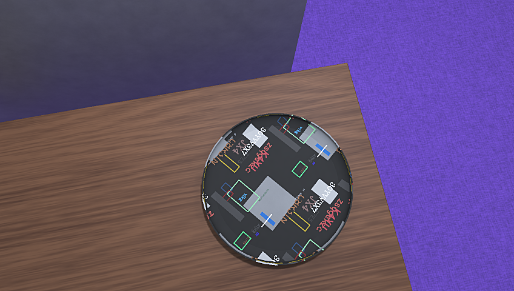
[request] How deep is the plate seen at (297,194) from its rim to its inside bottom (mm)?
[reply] 15 millimeters
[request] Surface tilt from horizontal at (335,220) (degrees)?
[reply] 23 degrees
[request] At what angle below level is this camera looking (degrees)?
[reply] 76 degrees
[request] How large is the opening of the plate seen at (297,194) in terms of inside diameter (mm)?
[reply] 264 millimeters
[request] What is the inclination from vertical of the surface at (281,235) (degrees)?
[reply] 90 degrees
